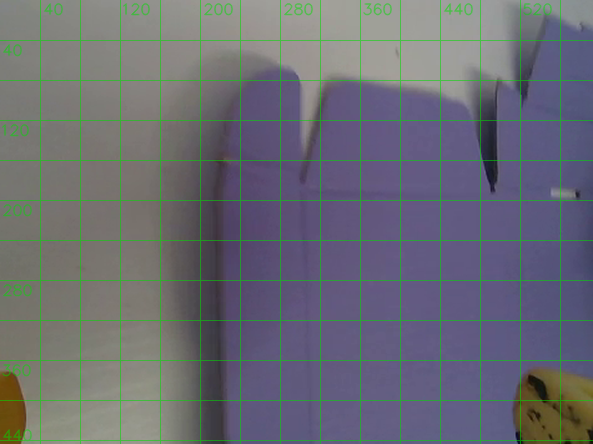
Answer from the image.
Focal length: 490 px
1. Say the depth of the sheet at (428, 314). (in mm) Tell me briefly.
195 mm.
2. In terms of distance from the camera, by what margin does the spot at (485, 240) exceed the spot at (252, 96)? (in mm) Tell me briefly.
Estimated 78 mm.
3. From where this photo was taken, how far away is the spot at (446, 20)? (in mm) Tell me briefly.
Maybe 214 mm.
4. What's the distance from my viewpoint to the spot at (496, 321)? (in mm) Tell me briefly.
Maybe 226 mm.
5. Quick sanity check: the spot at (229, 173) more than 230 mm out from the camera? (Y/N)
N
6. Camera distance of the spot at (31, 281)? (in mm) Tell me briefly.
The spot at (31, 281) sits about 106 mm away.
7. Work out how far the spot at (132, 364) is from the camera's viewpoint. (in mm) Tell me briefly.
It's 120 mm away.
